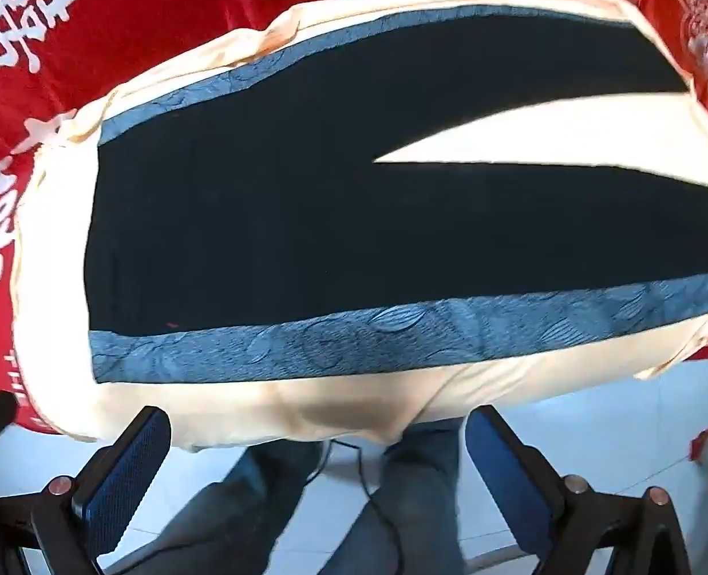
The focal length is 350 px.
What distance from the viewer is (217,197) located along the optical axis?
1.066 ft

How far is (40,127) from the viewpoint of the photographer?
37.6 centimetres

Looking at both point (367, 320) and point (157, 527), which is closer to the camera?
point (367, 320)

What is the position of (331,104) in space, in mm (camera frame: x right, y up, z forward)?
(-19, 184, 320)

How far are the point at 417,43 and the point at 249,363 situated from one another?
378mm

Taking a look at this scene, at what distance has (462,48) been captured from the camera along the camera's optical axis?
30.1 cm

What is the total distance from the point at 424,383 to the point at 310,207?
0.19 meters

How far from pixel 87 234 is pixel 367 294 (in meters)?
0.36

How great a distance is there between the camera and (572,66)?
0.926 feet

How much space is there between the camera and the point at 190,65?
0.37 meters

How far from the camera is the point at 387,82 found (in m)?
0.31

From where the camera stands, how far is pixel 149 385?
1.094 feet

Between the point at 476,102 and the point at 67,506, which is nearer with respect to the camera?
the point at 67,506

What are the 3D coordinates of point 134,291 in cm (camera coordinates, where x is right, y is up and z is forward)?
(-23.6, -0.2, 32.7)

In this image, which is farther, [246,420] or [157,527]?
[157,527]

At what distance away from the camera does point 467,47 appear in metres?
0.30

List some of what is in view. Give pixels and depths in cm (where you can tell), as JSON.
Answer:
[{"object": "cream cloth", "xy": [57, 284], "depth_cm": 35.7}, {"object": "black cable", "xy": [400, 563]}]

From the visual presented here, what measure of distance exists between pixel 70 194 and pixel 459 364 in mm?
541
